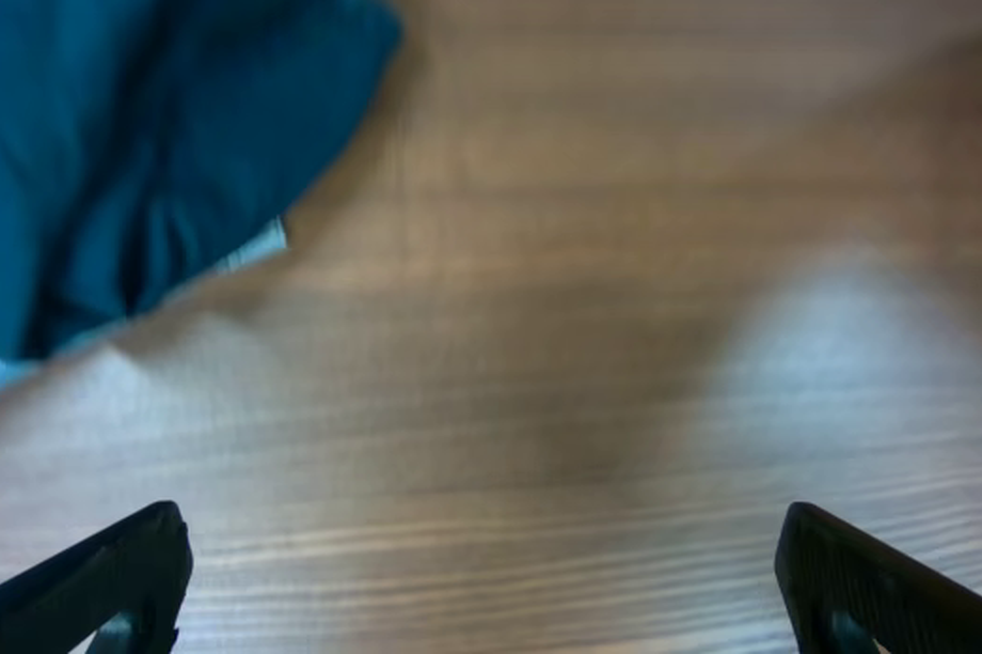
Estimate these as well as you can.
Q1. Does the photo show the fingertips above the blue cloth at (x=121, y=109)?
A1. no

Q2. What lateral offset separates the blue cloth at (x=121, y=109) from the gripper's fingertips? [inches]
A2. left by 6

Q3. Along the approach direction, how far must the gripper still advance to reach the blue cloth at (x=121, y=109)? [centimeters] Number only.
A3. 18

